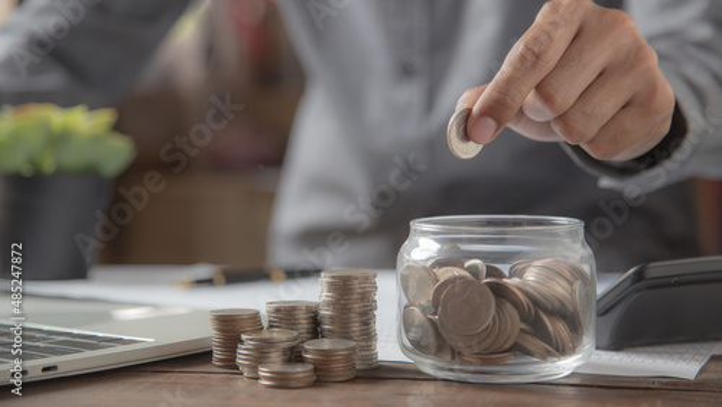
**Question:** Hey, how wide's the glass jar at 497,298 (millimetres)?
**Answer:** about 87 mm

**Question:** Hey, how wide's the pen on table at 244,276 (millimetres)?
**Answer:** about 9 mm

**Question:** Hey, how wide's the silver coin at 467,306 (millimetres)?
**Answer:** about 23 mm

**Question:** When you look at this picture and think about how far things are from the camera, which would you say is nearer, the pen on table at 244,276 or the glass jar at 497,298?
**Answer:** the glass jar

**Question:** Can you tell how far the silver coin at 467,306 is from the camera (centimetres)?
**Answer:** about 52.0 cm

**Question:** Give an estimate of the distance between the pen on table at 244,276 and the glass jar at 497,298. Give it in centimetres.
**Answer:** about 35.1 cm

